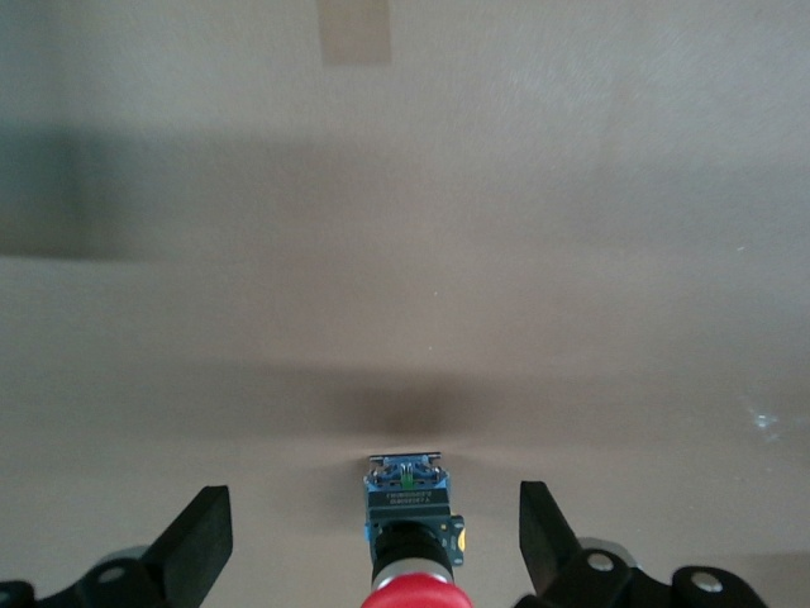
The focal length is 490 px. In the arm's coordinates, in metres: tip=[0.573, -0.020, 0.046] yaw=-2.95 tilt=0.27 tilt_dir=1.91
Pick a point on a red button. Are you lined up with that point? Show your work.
Red button: at (409, 514)
Going straight down, the gripper lands at: (380, 407)
Gap right in the picture ~ 0.011 m
Gap up in the picture ~ -0.026 m
Picture right, in the arm's axes = (cos(yaw), sin(yaw)) = (cos(-2.95), sin(-2.95)) = (-0.982, -0.190)
Picture up, in the arm's axes = (-sin(yaw), cos(yaw)) = (0.190, -0.982)
Move = gap right * picture right + gap up * picture up = 0.011 * (-0.982, -0.190) + (-0.026) * (0.190, -0.982) = (-0.016, 0.023) m
Goal = tip + move = (0.573, -0.020) + (-0.016, 0.023) = (0.557, 0.003) m
Length of the move = sqrt((-0.016)**2 + 0.023**2) = 0.028 m
Lined up (within 0.02 m)? 0.028 >= 0.02, so no
